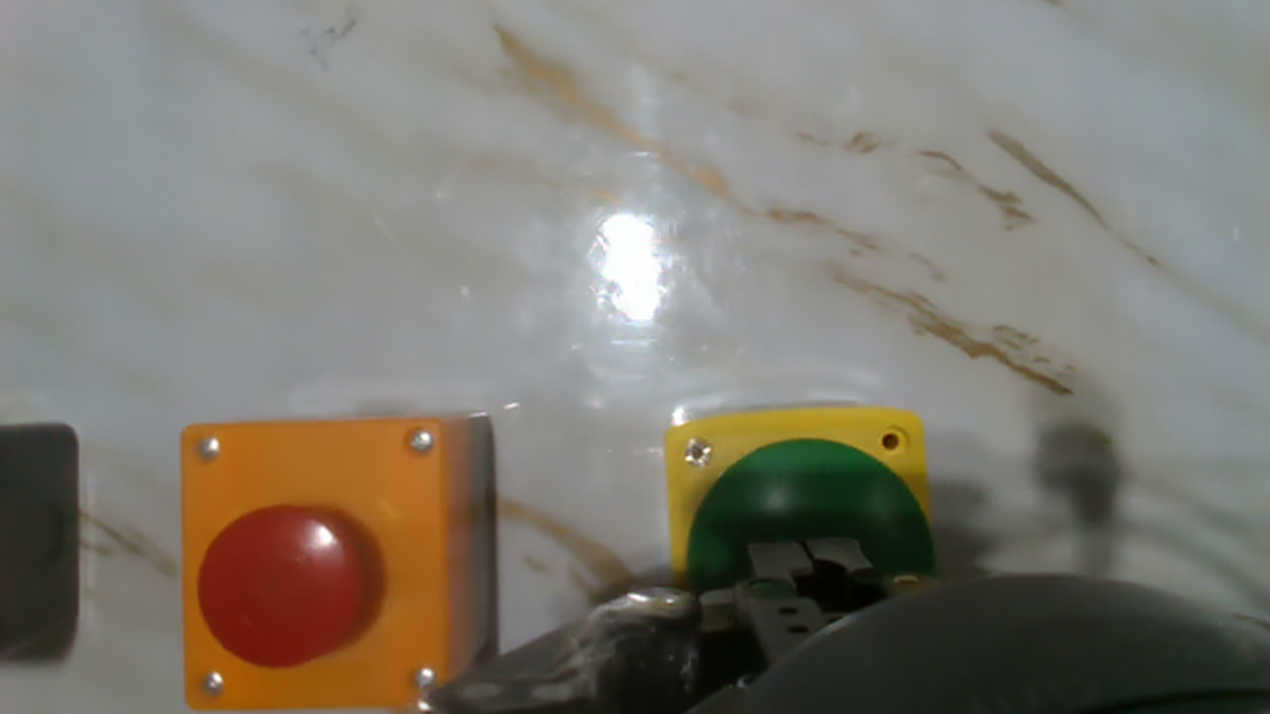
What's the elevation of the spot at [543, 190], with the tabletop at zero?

about 0.000 m

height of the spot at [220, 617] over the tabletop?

about 0.088 m

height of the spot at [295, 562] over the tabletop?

about 0.087 m

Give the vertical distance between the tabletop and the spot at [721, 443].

about 0.069 m

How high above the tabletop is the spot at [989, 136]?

about 0.000 m

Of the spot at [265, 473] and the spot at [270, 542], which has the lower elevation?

the spot at [265, 473]

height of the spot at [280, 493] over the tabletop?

about 0.064 m

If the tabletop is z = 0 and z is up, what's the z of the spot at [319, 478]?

about 0.064 m

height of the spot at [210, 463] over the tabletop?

about 0.063 m

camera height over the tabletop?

about 0.308 m

